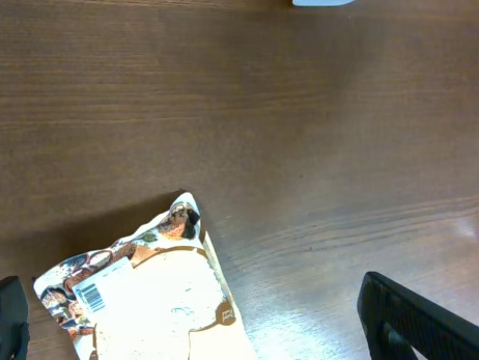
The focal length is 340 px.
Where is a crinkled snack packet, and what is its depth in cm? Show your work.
Position in the image: (135, 296)
Opposite edges: (70, 335), (222, 274)
Size in the image = √((222 - 70)² + (335 - 274)²) = 164 px
True size ≈ 14.4 cm
Distance from the camera = focal length · true size / size in the image = 340 · 14.4 / 164 = 29.9 cm
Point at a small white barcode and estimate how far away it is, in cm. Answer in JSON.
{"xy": [91, 296], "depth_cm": 27.1}
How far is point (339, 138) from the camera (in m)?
0.392
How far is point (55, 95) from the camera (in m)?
0.285
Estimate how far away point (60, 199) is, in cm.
28.9
